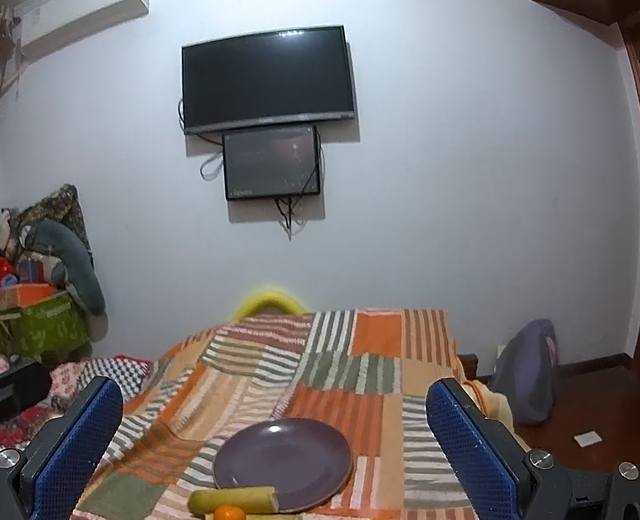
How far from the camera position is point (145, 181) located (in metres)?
1.525

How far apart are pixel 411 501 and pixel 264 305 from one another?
127.0cm

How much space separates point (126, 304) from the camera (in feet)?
5.301

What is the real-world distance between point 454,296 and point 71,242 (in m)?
1.815

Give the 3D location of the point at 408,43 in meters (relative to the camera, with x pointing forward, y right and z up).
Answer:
(1.404, 0.428, 0.975)

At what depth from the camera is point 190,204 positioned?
153.9cm

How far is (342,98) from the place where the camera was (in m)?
1.392

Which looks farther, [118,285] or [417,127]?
[118,285]

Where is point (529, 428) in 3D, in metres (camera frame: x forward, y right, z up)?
(1.272, 0.943, -0.701)

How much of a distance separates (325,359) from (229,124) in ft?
3.587

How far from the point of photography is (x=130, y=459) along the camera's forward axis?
431 millimetres

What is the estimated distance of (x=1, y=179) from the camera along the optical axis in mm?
1527

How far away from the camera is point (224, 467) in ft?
1.407

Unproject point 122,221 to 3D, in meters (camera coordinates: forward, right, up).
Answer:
(1.555, -0.941, 0.196)

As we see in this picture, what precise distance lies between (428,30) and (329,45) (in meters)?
0.490

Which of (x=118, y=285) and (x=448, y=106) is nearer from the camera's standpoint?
(x=448, y=106)

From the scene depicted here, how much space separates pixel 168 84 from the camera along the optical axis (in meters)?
1.458

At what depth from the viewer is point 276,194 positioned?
1448 mm

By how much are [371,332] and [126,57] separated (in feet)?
5.627

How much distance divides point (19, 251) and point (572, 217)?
2.761 m
